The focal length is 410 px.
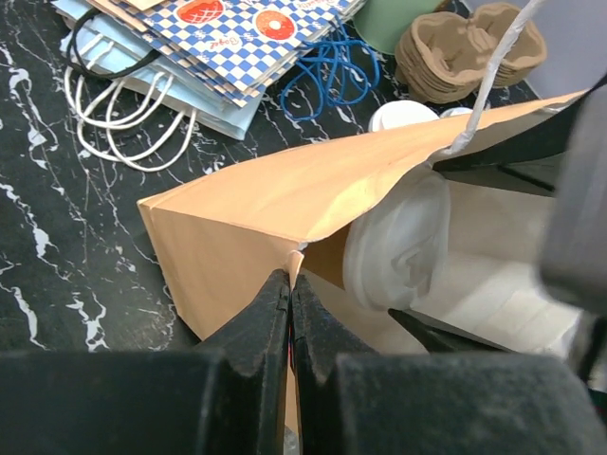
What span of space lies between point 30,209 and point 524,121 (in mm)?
407

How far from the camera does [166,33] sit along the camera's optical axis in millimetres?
407

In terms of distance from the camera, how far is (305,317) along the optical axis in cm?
9.9

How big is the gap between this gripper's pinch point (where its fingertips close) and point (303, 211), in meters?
0.026

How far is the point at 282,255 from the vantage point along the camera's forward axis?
0.478ft

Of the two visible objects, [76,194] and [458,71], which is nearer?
[76,194]

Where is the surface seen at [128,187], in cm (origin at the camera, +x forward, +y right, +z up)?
(41.5, -17.9, 4.1)

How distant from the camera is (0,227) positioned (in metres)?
0.365

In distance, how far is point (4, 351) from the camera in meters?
0.335

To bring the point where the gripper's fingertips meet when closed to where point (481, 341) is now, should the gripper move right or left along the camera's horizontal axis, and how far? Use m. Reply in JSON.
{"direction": "right", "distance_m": 0.090}

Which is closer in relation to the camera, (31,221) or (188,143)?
(31,221)

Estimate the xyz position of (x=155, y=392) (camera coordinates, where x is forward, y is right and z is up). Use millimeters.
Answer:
(31, -11, -13)

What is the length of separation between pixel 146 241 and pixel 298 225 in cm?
29.9

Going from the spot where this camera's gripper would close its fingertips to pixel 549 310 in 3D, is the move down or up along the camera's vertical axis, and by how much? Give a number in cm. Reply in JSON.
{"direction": "down", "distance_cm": 3.5}

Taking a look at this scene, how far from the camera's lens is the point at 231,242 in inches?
7.05

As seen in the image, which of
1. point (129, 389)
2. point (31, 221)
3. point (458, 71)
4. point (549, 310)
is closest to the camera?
point (129, 389)

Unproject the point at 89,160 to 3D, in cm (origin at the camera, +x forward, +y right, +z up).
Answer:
(41.2, -21.8, 6.8)

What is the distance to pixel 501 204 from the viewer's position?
0.887ft

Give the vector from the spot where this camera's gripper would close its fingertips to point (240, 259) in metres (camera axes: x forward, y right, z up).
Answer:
(0.028, -0.022, 0.005)

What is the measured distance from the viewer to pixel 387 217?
20.2cm

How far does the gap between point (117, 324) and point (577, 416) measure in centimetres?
39.4

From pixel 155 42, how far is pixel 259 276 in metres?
0.349

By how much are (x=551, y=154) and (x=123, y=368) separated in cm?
15.6

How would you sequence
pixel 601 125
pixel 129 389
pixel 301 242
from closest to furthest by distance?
1. pixel 129 389
2. pixel 601 125
3. pixel 301 242

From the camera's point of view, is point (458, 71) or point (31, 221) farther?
point (458, 71)

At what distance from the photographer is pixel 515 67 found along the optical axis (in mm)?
544

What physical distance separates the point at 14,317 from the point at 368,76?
0.499 meters
